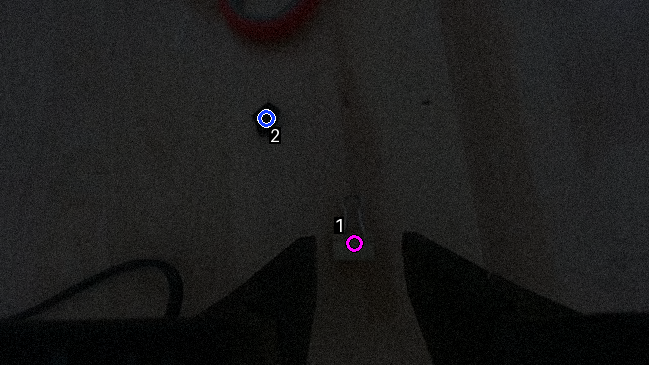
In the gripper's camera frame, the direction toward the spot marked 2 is up.
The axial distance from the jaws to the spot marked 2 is 41 mm.
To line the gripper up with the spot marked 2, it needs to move 36 mm to the left.
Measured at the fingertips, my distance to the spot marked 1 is 22 mm.
